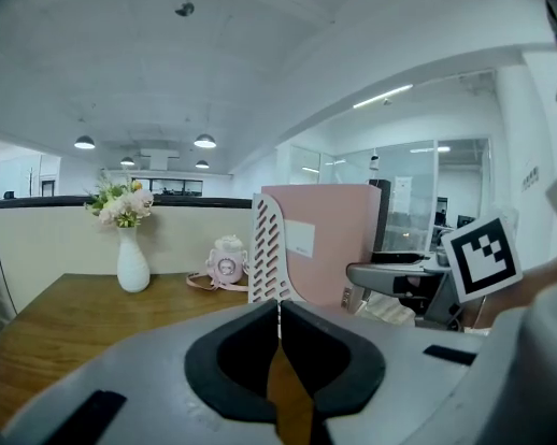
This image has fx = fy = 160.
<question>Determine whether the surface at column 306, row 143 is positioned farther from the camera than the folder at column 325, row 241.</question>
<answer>yes</answer>
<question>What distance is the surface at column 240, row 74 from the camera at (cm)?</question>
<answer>The depth is 226.5 centimetres.</answer>
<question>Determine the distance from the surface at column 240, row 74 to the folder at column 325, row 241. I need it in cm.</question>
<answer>Close to 344.9 centimetres.</answer>
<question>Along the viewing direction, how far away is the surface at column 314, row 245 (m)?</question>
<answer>I'd estimate 0.245 metres.</answer>
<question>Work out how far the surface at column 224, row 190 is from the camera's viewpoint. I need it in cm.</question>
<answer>The camera is 537.8 centimetres from the surface at column 224, row 190.</answer>
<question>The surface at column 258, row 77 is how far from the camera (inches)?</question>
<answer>Looks like 91.8 inches.</answer>
